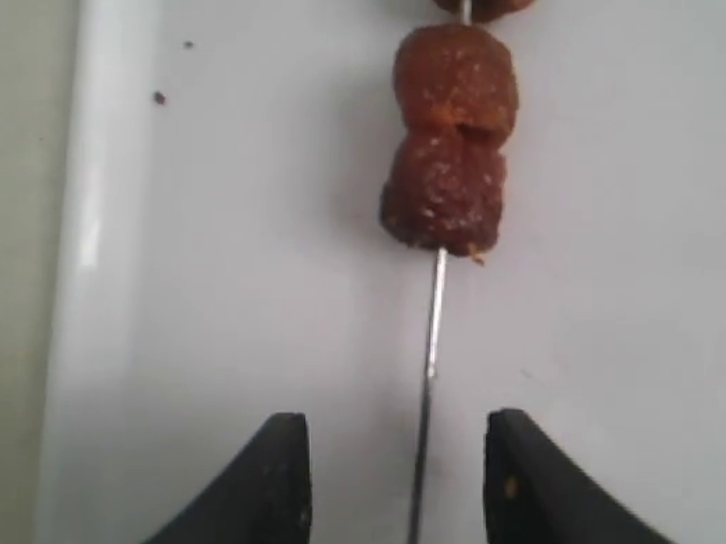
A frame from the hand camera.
Q: If the white tray seen at (x=650, y=308) slid sideways at a constant speed, which way, right or left, would get it out of the photo sooner?
A: right
Q: If the camera had to face away from the white tray seen at (x=650, y=308), which way would it rotate, right or left?
A: left
